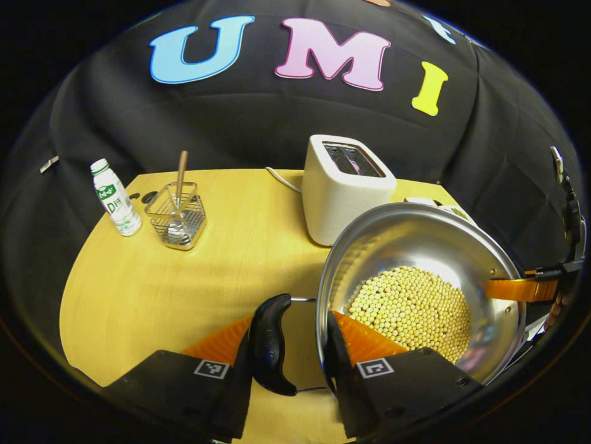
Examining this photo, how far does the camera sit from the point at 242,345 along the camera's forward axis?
0.085 metres

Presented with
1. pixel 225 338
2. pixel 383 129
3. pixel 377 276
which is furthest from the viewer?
pixel 383 129

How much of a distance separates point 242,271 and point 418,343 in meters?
0.290

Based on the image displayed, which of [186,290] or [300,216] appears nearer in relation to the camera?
[186,290]

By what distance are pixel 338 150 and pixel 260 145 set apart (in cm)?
34.9

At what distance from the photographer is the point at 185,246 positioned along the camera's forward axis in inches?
12.91

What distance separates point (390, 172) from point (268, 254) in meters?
0.269

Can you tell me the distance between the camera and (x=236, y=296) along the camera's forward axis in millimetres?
284

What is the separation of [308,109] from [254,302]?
2.026 feet

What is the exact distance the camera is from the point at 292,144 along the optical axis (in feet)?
2.098

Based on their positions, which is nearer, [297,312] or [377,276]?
[377,276]

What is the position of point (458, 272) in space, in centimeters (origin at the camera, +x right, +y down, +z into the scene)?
(23.1, 7.9, 20.1)

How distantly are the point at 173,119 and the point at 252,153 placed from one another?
320 millimetres

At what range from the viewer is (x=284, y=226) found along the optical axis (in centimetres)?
41.4

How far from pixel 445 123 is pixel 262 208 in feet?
2.800

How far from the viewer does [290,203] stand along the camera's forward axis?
47.5 cm

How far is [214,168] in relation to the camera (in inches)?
26.15

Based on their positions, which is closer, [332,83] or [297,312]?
[297,312]

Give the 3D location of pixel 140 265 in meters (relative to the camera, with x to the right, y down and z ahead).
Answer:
(-0.300, 0.092, 0.287)

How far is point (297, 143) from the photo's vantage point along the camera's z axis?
2.099 ft

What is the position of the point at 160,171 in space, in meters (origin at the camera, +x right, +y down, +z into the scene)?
(-0.501, -0.218, 0.596)

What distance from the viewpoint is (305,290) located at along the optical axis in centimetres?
30.7

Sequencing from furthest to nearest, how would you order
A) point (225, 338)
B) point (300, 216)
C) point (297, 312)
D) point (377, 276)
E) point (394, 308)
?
1. point (300, 216)
2. point (297, 312)
3. point (377, 276)
4. point (394, 308)
5. point (225, 338)
